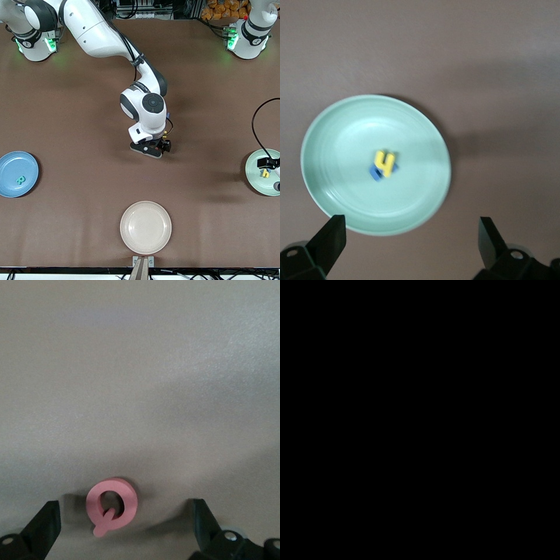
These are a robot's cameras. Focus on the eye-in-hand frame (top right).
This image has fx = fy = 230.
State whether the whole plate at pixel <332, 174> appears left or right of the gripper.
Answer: The lateral correction needed for the whole plate at pixel <332, 174> is to the left.
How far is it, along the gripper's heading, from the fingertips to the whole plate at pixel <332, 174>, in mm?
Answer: Along the tool axis, the whole plate at pixel <332, 174> sits beyond the tool tip by 160mm.
